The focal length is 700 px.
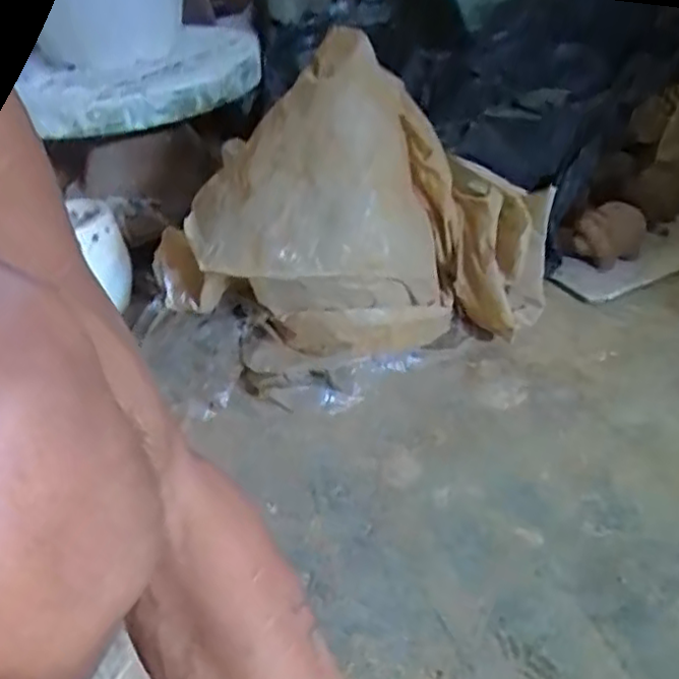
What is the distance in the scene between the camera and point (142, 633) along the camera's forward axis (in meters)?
0.35

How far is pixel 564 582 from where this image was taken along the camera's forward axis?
59.4cm

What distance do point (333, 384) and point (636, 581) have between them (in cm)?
37.3

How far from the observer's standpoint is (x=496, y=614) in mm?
581

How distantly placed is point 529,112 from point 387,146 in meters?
0.46

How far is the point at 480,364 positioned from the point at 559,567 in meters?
0.30

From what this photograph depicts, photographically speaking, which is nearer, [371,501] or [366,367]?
[371,501]

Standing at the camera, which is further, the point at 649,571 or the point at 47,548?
the point at 649,571

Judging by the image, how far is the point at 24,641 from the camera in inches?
6.25

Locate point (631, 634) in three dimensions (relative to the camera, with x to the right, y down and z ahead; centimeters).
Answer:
(22.9, 23.1, 55.1)

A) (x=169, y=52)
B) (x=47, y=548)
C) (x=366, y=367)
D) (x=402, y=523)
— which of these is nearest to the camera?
(x=47, y=548)

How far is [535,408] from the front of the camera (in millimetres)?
794

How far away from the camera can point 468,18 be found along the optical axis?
123.4 cm

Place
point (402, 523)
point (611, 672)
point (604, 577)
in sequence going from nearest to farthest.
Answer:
point (611, 672), point (604, 577), point (402, 523)

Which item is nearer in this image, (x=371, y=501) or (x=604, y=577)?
(x=604, y=577)

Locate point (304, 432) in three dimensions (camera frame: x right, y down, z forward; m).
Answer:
(-0.038, 0.102, 0.769)

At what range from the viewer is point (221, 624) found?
0.33 m

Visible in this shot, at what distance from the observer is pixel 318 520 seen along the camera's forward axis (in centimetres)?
68.9

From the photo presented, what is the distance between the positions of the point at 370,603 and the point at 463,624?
0.08 m

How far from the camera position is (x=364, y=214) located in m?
0.73

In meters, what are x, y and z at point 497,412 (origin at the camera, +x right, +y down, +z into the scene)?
(0.173, 0.079, 0.769)

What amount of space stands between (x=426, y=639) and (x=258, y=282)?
1.274 feet

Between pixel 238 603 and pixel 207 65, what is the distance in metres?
0.98
